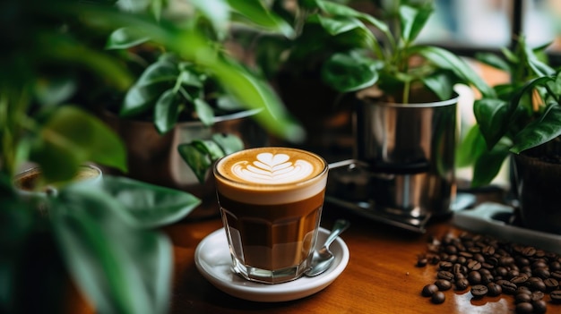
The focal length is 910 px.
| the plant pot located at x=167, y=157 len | 14.4 cm. |
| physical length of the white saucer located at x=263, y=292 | 11.1 cm. |
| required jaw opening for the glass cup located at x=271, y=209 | 7.8 cm. |
